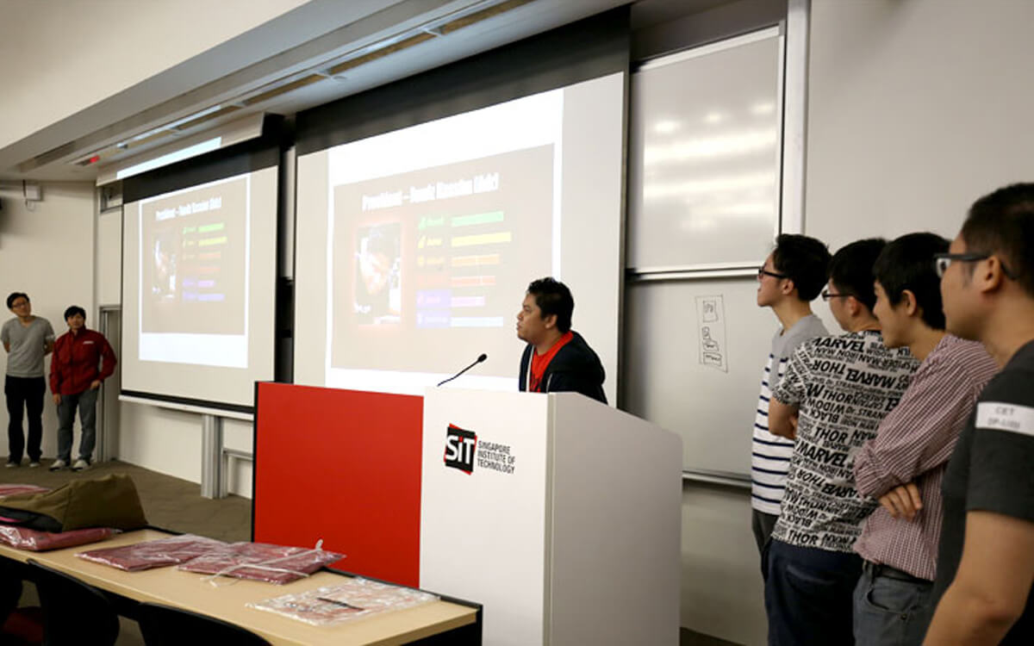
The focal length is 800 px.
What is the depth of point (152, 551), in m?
2.086
